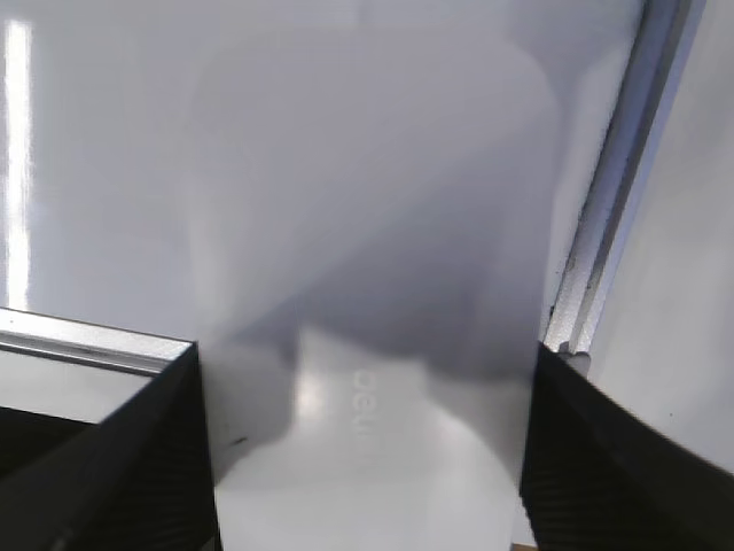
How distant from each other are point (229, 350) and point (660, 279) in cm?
18.5

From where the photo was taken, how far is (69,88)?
0.703 ft

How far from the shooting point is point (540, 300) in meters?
0.230

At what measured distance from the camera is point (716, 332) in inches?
9.30

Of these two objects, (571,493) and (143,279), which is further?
(143,279)

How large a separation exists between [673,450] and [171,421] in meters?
0.073

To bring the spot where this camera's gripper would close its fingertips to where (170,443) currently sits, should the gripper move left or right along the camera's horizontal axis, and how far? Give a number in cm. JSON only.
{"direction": "left", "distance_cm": 3.0}

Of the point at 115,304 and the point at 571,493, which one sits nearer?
the point at 571,493

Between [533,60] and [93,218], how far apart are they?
18.1 centimetres

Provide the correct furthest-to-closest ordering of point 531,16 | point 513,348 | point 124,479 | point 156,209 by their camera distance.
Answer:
point 156,209
point 531,16
point 513,348
point 124,479

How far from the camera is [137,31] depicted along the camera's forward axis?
8.13 inches

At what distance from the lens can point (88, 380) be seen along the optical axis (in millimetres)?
257

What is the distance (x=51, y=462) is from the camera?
0.075 m

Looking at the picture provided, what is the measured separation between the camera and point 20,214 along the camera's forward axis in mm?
230

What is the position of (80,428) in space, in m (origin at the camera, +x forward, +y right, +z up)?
(0.265, -0.135, -0.081)

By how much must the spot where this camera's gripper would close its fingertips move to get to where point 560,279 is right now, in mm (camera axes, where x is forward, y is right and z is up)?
(106, 78, 15)

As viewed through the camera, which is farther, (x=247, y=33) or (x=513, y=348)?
(x=247, y=33)

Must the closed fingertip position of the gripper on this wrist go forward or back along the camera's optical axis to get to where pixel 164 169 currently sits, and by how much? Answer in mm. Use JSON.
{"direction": "forward", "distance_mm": 100}

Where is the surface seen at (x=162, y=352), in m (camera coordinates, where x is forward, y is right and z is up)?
(0.239, -0.088, -0.042)

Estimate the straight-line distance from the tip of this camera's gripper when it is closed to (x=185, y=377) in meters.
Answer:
0.039

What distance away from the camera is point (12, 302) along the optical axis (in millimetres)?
241

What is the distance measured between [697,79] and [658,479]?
183 mm

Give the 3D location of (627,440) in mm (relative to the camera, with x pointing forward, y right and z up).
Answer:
(80, 36, -26)

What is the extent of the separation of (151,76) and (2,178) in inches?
2.99

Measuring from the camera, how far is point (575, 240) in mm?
221

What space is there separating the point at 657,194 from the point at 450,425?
149 millimetres

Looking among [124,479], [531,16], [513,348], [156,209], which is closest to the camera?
[124,479]
